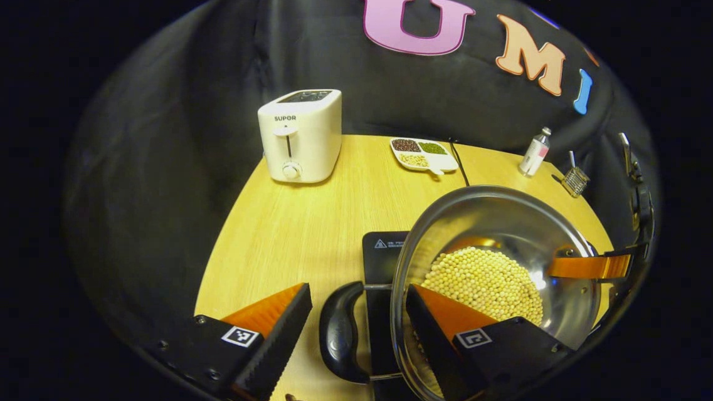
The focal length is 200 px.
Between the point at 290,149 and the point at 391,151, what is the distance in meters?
0.27

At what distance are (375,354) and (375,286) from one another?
0.08 meters

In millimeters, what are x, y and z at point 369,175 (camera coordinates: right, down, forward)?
(26, -58, 401)

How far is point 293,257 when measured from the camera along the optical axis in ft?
0.80

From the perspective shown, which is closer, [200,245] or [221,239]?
[221,239]

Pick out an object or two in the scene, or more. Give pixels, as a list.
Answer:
- pot (491, 252)

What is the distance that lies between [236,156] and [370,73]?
1.492ft

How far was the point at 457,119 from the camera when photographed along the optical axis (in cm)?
52.6

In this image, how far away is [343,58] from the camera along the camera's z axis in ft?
1.39

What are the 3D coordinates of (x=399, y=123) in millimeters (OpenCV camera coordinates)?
(131, -272, 568)

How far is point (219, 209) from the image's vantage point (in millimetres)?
430

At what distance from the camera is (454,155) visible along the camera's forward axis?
505 mm

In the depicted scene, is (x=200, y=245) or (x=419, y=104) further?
(x=419, y=104)

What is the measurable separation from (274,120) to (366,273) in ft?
0.89

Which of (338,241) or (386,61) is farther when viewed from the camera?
(386,61)

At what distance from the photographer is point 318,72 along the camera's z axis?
0.46 metres

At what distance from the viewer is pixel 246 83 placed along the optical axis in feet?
1.38

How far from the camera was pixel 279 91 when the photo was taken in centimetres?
48.7
